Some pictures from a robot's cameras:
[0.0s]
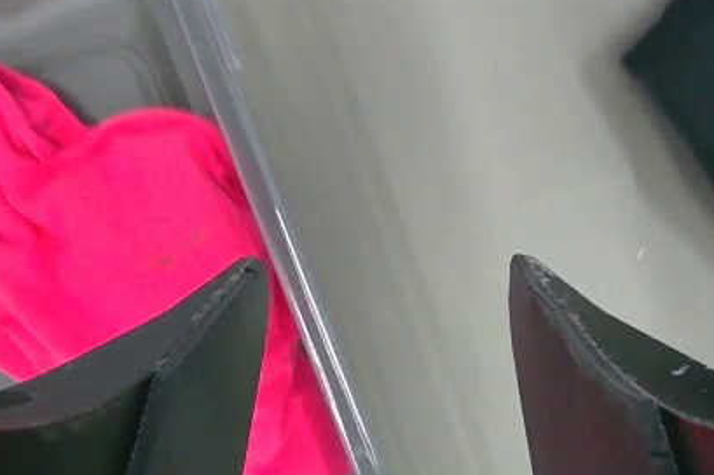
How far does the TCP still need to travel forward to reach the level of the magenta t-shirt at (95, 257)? 3.5in
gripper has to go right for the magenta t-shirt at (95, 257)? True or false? false
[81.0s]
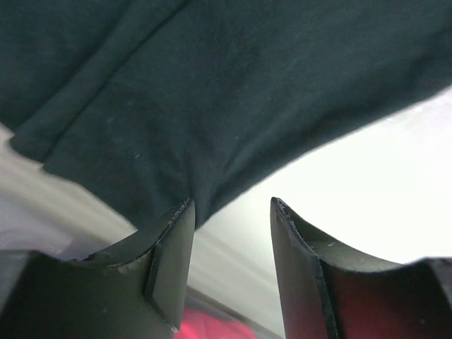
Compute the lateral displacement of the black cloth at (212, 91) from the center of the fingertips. 0.5in to the left
